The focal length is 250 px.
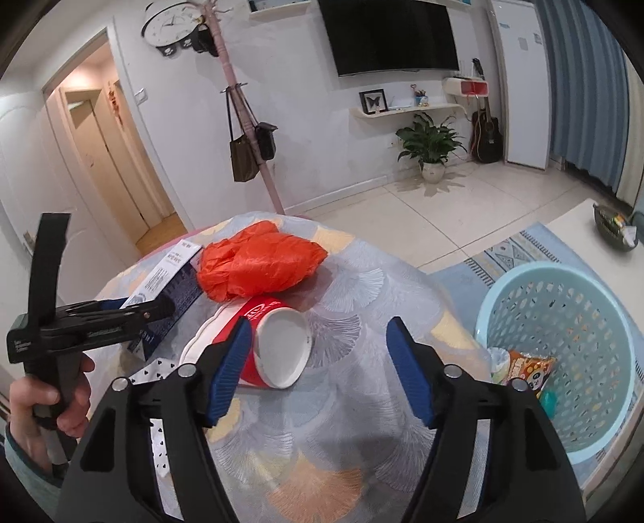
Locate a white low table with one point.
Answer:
[584,225]

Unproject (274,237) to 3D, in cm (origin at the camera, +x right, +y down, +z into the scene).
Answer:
(-3.6, -1.8, 18.4)

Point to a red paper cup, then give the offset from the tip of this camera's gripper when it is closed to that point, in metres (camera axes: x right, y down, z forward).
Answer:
[274, 346], offset (-0.028, 0.012, 0.005)

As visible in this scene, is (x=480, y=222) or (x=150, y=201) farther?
(x=150, y=201)

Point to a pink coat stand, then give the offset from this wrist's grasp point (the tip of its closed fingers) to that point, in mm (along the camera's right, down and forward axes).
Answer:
[269, 186], offset (-316, -487, 1310)

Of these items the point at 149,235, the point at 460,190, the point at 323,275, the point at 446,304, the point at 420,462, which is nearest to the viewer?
the point at 420,462

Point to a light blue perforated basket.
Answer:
(564, 354)

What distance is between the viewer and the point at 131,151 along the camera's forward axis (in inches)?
85.73

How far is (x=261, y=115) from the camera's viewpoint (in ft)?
4.425

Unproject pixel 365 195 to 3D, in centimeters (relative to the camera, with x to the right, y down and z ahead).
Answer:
(32.7, -49.4, 180.2)

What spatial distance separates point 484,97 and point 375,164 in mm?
1328

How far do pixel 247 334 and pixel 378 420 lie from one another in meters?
0.088

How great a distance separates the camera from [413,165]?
5.982 feet

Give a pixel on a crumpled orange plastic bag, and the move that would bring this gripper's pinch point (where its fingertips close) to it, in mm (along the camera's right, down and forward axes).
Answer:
[258, 262], offset (-42, -36, 27)

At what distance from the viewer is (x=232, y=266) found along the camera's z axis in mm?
158

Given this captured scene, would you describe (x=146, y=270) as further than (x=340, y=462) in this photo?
Yes

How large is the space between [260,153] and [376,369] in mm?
1360

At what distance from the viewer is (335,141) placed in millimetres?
1580

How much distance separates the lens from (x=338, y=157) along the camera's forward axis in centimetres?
165.9

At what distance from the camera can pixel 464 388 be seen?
0.062m

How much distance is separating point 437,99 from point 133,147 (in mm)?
3340

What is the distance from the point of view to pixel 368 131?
158.8cm
